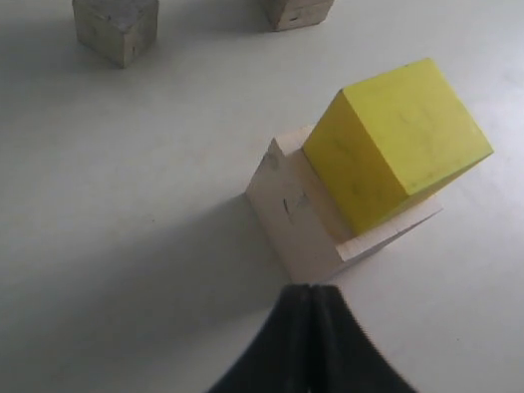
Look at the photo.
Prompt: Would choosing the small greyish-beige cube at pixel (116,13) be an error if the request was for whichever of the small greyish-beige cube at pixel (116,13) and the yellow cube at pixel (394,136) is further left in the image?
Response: no

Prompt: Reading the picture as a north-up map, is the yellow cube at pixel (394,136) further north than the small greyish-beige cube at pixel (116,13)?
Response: no

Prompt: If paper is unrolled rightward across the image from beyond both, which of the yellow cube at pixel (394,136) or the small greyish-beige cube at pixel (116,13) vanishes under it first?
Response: the small greyish-beige cube

